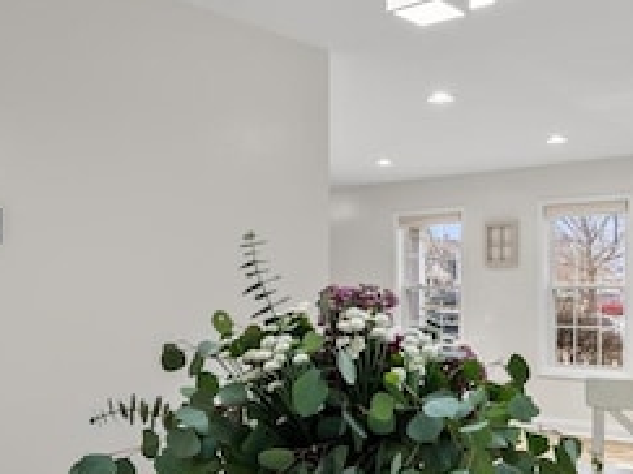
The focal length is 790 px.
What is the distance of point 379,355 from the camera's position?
3.81 ft

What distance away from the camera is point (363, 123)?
506 centimetres

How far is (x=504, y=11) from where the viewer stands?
3.09m

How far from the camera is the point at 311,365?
3.69 ft

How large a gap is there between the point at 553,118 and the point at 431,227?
2.97m

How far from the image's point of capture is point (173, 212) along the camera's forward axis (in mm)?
2884

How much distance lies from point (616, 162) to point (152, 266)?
477 centimetres

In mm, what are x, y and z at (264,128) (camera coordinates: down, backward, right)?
(-432, -3234, -207)

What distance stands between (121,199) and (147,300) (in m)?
0.36

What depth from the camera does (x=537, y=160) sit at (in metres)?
6.58

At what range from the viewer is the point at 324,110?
3498 millimetres

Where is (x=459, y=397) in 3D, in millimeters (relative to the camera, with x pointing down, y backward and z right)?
(244, -1173, 218)

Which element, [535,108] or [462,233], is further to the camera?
[462,233]

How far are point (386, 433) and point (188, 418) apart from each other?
281 millimetres

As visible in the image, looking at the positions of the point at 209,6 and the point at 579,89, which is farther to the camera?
the point at 579,89

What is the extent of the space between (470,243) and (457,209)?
13.9 inches

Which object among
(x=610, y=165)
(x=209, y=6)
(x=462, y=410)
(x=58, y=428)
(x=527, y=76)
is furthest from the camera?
(x=610, y=165)

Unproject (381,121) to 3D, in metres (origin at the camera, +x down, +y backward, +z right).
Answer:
(-0.72, -4.99, 0.42)

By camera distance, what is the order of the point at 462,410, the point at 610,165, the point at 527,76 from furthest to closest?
1. the point at 610,165
2. the point at 527,76
3. the point at 462,410

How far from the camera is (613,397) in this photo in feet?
7.64

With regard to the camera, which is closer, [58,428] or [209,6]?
[58,428]

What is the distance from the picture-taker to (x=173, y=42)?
2.92 metres

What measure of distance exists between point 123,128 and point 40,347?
791 millimetres
